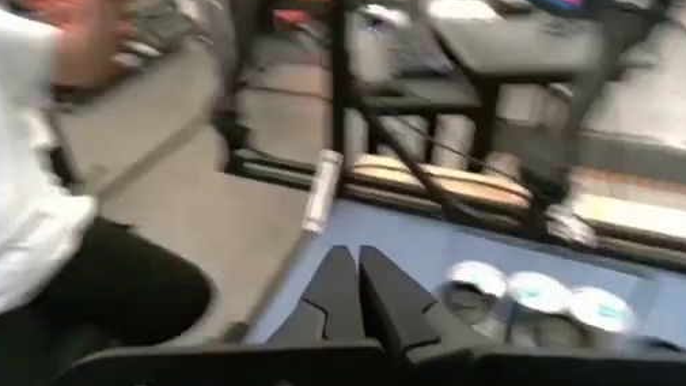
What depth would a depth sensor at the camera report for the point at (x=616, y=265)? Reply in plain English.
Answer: Roughly 770 mm from the viewpoint.
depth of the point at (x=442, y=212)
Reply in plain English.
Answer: About 850 mm from the camera.
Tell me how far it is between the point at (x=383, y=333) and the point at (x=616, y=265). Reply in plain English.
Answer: About 835 mm.
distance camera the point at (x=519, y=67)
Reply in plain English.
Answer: Approximately 1070 mm.
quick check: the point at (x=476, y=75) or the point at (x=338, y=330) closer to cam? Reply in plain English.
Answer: The point at (x=338, y=330) is nearer the lens.
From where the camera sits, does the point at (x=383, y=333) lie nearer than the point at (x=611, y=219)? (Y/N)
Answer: Y
